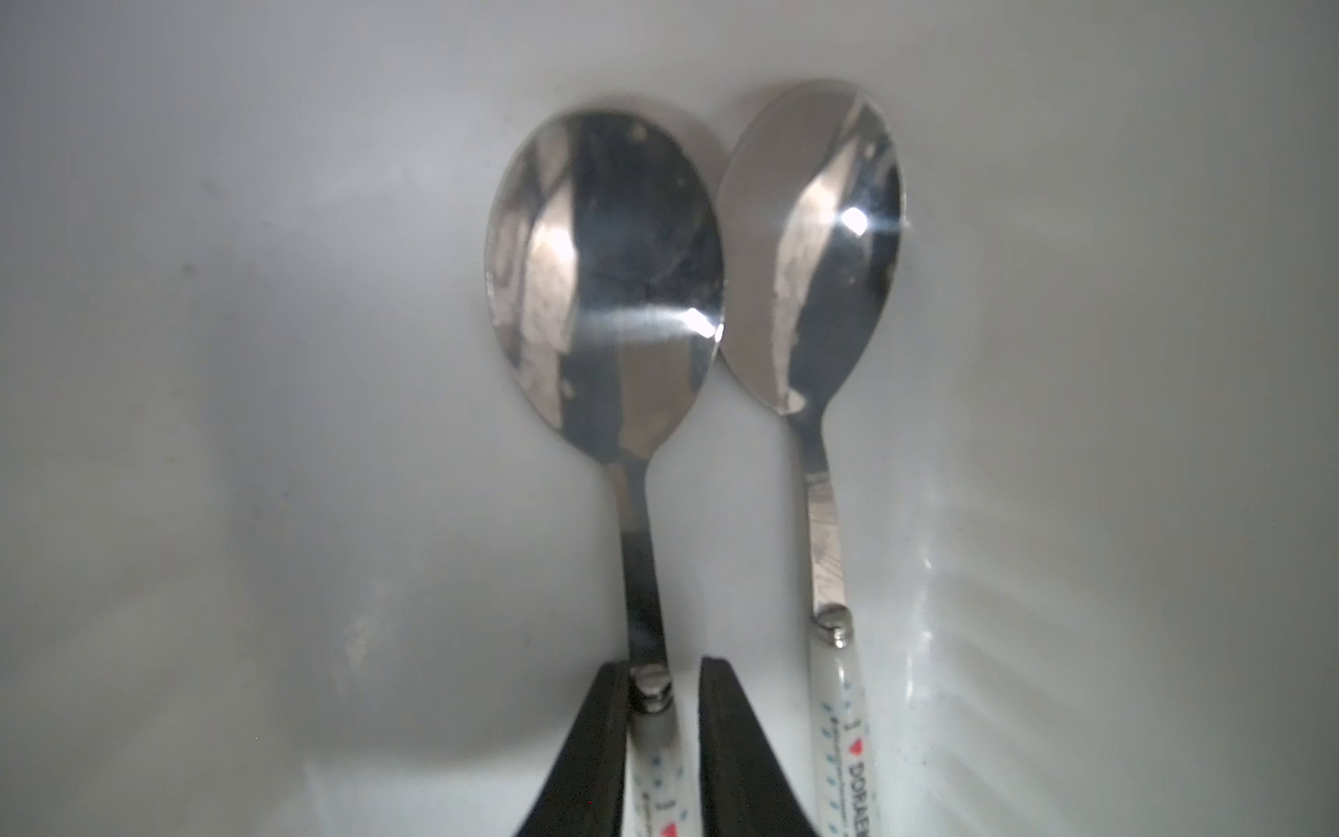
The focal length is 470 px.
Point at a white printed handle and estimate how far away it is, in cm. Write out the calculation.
Pixel: (844, 757)
Edges: (812, 726), (867, 721)
Size in the image = √((867 − 812)² + (726 − 721)²) = 55 px
True size ≈ 1.2 cm
Depth = focal length × true size ÷ size in the image = 470 × 1.2 ÷ 55 = 10.3 cm
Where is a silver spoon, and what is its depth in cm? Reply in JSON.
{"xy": [811, 187], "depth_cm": 7.5}
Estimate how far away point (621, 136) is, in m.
0.067
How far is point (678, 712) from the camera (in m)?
0.100
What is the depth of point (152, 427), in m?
0.064
